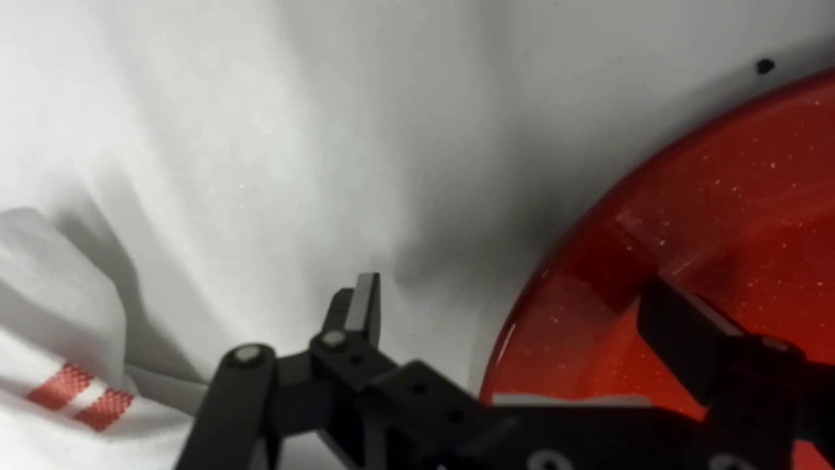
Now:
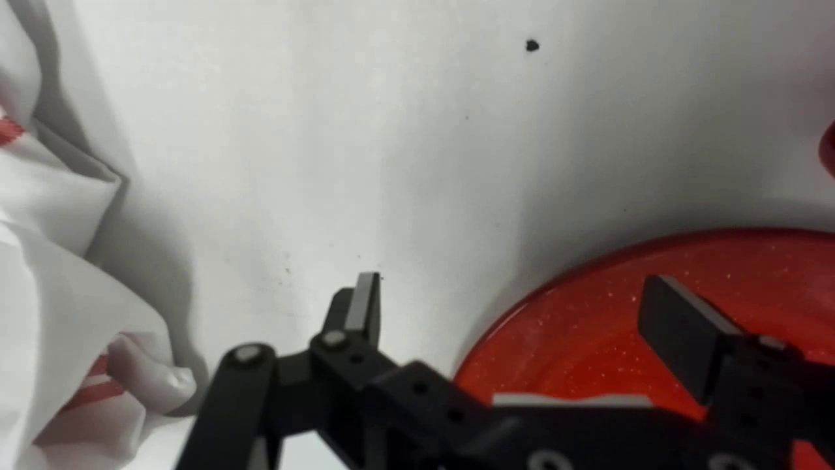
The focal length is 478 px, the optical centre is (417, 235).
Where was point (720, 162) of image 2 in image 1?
out of view
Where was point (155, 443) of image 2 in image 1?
out of view
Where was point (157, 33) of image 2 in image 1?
[271, 213]
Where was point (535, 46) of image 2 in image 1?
[777, 66]
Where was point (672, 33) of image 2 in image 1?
out of view
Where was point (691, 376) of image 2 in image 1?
on the gripper
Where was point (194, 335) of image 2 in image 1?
out of view
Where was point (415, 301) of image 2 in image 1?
hidden
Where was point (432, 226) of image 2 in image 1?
hidden
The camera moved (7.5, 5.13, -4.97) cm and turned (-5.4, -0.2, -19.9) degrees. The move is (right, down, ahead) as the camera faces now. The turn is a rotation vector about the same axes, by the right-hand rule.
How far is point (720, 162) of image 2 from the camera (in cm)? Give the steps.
Match in image 1: out of view, so can't triangulate
Estimated depth ≈ 19.0 cm
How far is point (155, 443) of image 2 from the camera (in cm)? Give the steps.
Match in image 1: out of view, so can't triangulate
Estimated depth ≈ 25.5 cm
